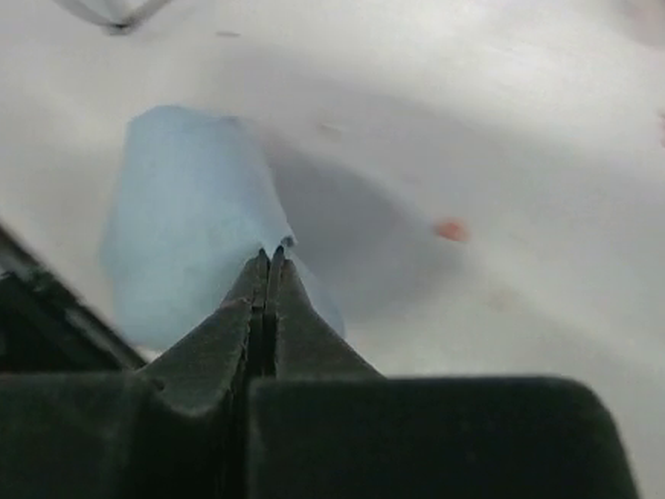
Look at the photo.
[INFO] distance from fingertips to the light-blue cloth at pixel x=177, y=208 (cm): 5.5
